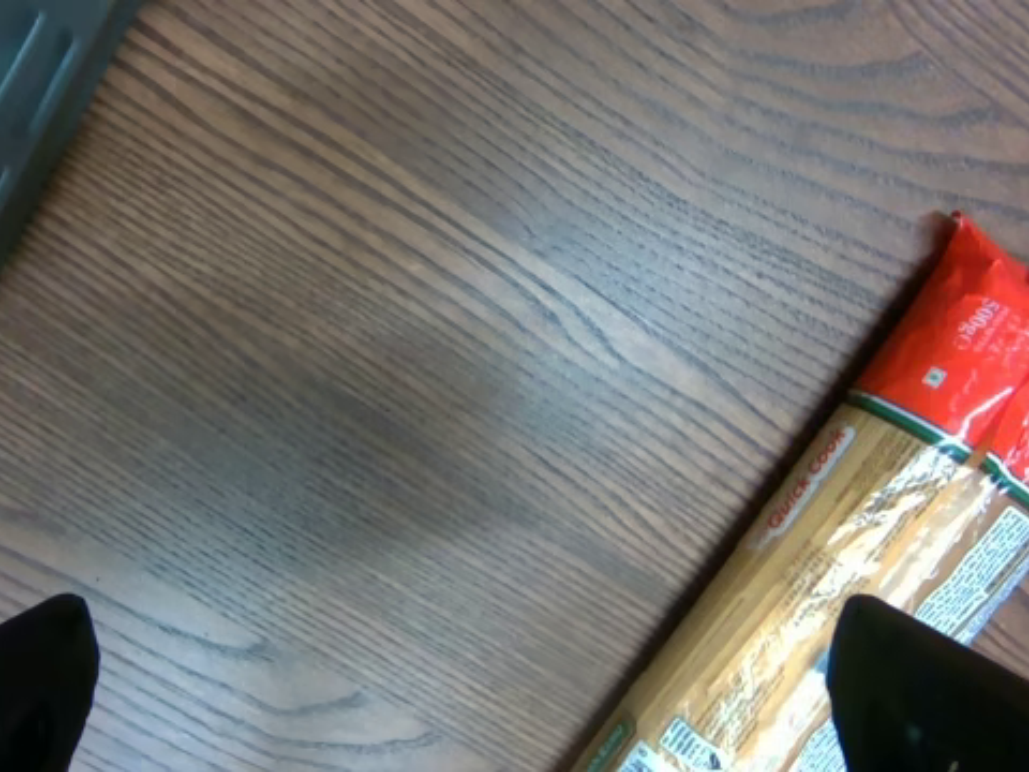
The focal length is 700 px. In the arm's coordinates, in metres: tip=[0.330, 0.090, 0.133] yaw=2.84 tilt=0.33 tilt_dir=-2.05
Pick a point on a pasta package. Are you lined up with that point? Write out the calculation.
Pasta package: at (933, 492)
Going straight down, the gripper lands at: (427, 431)
Error right in the picture ≈ 0.159 m
Error up in the picture ≈ -0.014 m
Picture right, in the arm's axes = (cos(yaw), sin(yaw)) = (cos(2.84), sin(2.84)) = (-0.955, 0.297)
Picture up, in the arm's axes = (-sin(yaw), cos(yaw)) = (-0.297, -0.955)
Move = error right × picture right + error up × picture up = 0.159 × (-0.955, 0.297) + (-0.014) × (-0.297, -0.955) = (-0.148, 0.061) m
Goal = tip + move = (0.330, 0.090) + (-0.148, 0.061) = (0.182, 0.151) m
Length of the move = √((-0.148)² + 0.061²) = 0.160 m
Lined up (within 0.02 m)? 0.160 ≥ 0.02, so no
